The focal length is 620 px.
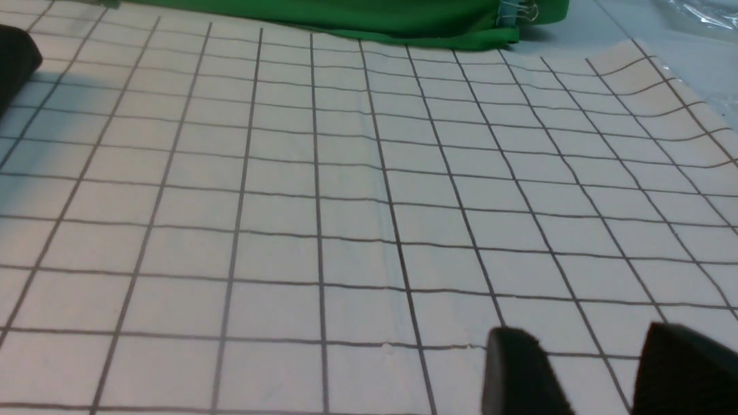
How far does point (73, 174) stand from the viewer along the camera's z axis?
37.0 cm

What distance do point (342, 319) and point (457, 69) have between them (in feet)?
1.010

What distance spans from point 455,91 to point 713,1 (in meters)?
0.464

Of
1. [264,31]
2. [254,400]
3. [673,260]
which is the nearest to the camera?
[254,400]

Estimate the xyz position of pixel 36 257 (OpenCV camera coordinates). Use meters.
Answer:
(-0.167, 0.025, 0.314)

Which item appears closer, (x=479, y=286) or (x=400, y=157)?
(x=479, y=286)

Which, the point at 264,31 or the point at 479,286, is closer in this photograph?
the point at 479,286

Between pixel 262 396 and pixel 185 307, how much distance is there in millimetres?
64

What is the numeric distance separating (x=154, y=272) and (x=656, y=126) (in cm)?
38.1

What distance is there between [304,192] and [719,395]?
0.997ft

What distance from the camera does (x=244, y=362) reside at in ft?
0.894

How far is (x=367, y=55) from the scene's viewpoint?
542 mm

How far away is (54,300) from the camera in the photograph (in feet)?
0.957

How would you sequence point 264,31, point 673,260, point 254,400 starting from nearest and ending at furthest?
point 254,400 < point 673,260 < point 264,31

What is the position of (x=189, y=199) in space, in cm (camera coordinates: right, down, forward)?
(-10.4, -0.5, 36.0)

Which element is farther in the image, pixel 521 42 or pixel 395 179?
pixel 521 42

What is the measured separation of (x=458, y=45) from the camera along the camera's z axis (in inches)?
22.43

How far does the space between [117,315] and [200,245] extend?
0.191 ft

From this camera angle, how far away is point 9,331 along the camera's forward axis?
0.903ft

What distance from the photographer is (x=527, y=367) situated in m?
0.094

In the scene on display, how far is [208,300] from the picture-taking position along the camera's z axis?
300 mm

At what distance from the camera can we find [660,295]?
0.330 m

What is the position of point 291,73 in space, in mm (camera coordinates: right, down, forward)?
(-63, -108, 502)
